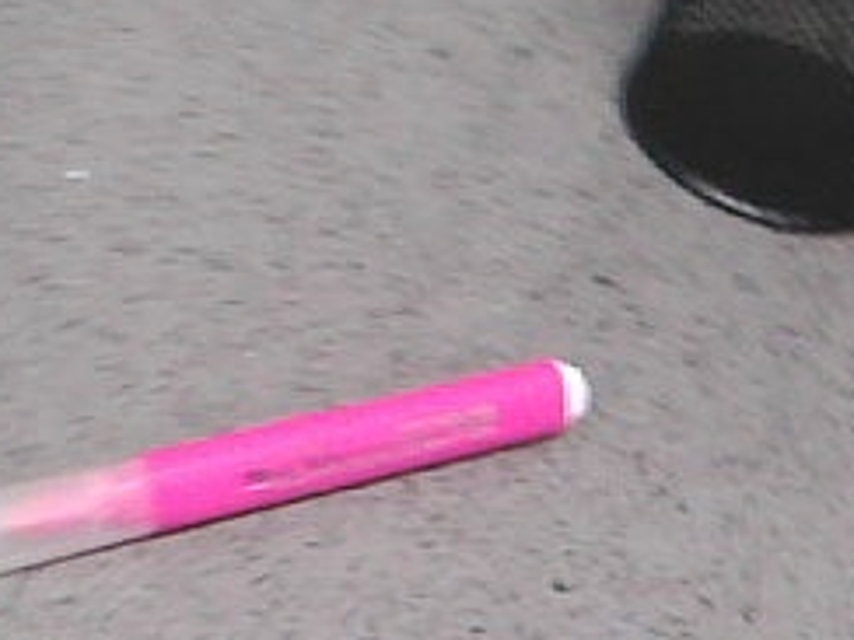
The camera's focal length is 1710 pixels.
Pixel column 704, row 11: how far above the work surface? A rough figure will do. 4 cm
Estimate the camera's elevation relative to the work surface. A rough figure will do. 26 cm
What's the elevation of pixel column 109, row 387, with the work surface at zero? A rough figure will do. 0 cm
